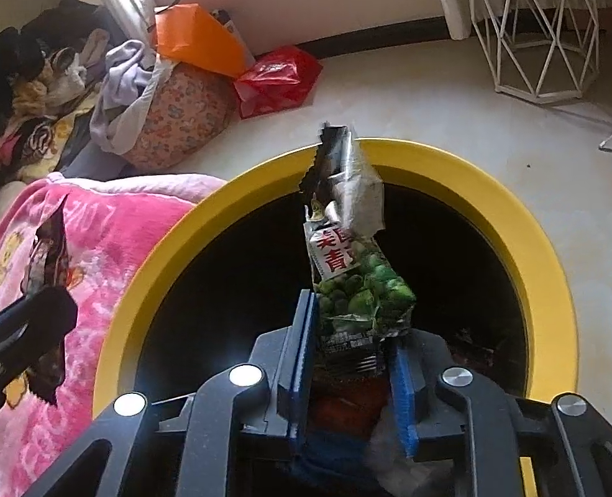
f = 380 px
When point (226, 226) and point (260, 420) are compared by distance to the camera, the closer is point (260, 420).
When point (259, 247) and point (321, 392) are compared by distance to the camera, the closer is point (259, 247).
When point (589, 205) and point (252, 155) are compared by distance to the camera, the closer is point (589, 205).
From the viewpoint of this photo, point (274, 166) is 261mm away.
The direct distance between point (589, 205) and point (226, 226) works out to 722mm.
